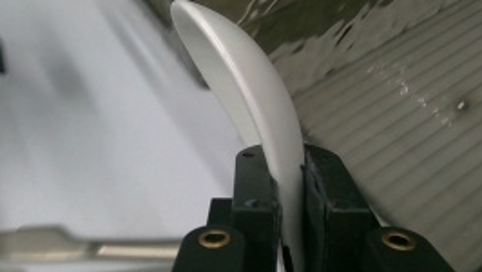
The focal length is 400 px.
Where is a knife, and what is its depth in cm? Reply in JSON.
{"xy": [29, 243], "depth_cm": 23.2}
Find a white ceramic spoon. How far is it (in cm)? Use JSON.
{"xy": [243, 78], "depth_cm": 10.3}
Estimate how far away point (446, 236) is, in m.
0.210
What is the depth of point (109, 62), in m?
0.316
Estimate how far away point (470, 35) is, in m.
0.291
